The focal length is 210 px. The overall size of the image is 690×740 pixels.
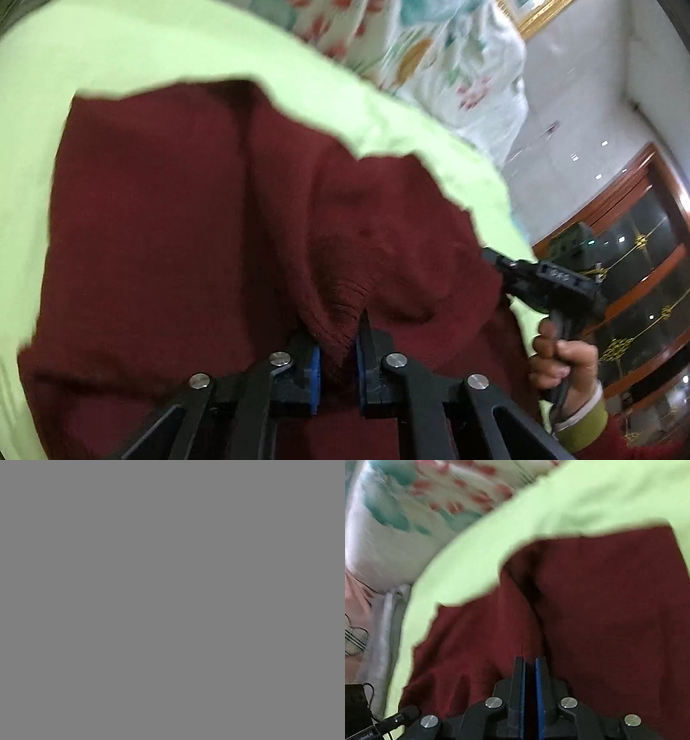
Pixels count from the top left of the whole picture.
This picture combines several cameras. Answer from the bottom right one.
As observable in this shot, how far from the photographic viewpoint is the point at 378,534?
49.5 centimetres

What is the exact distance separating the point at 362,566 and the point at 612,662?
33.31 inches

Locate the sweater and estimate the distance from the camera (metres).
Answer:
(614, 606), 0.125 metres

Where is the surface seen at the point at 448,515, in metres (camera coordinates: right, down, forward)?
(-0.167, -0.206, 0.452)

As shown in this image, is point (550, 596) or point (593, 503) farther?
point (593, 503)

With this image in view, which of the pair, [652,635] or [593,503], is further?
[593,503]

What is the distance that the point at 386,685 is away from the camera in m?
0.517

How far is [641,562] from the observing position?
0.125m

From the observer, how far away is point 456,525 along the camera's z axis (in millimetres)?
475

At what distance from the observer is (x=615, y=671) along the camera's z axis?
4.33 inches

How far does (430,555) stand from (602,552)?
0.530 meters

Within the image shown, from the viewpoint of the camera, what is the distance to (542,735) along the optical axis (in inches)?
2.40

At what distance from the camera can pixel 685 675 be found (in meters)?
0.081

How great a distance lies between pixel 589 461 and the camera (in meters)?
0.252

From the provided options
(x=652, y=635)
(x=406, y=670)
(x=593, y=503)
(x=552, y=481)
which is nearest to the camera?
(x=652, y=635)

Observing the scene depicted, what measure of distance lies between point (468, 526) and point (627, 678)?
476mm

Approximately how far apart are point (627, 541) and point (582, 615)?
69 millimetres

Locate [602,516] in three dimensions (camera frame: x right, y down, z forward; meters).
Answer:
(0.090, -0.091, 0.196)
